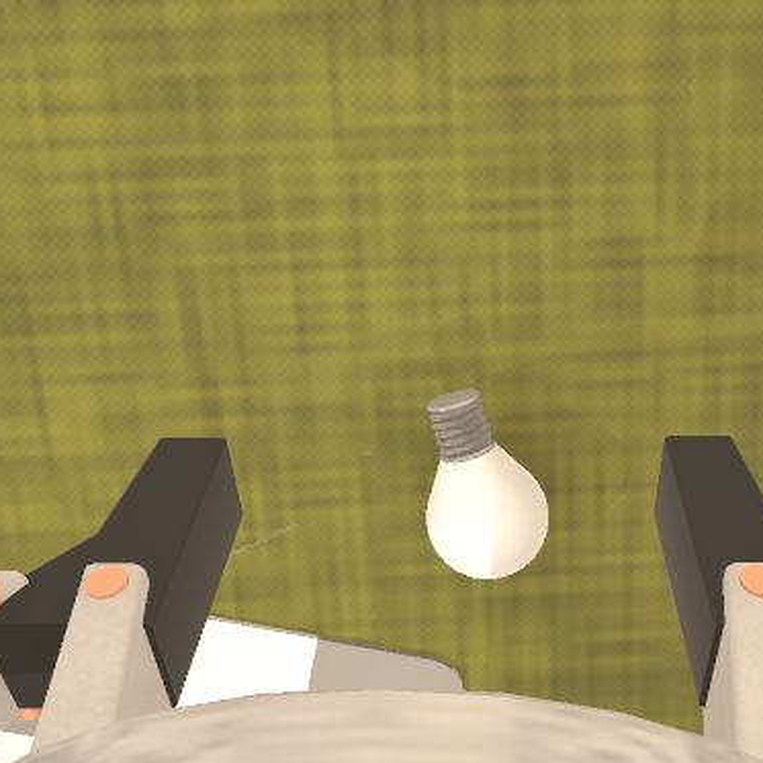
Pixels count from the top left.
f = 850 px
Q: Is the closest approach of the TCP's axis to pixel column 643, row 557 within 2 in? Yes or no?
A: no
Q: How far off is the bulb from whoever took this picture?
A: approximately 8 in
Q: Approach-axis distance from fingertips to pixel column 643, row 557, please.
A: approximately 3 in
